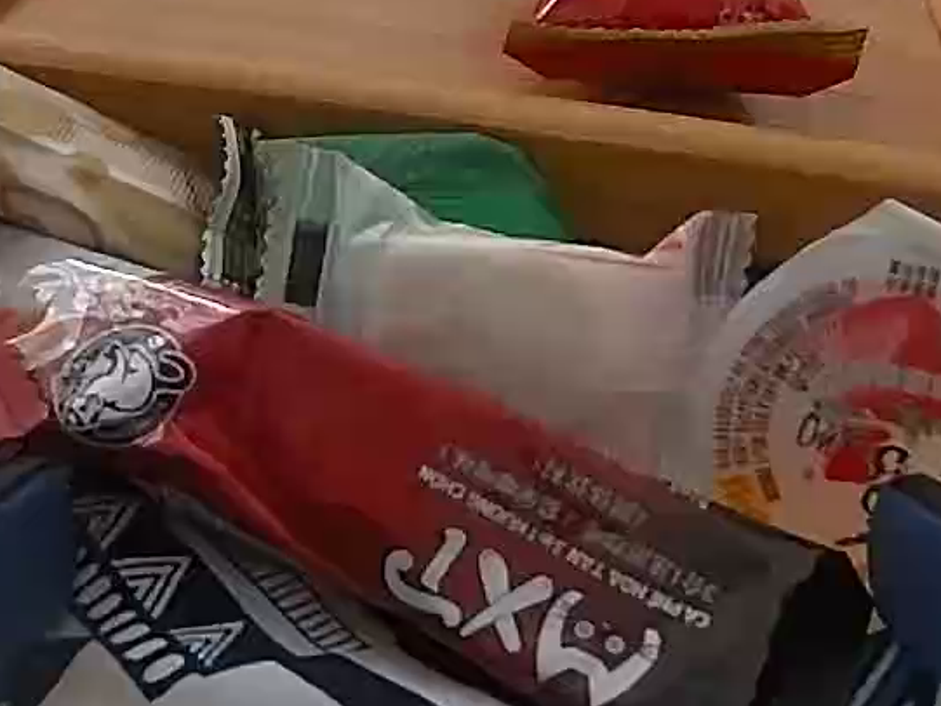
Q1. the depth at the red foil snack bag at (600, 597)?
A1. Around 13.8 cm.

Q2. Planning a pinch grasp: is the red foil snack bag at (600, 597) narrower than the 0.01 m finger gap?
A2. No

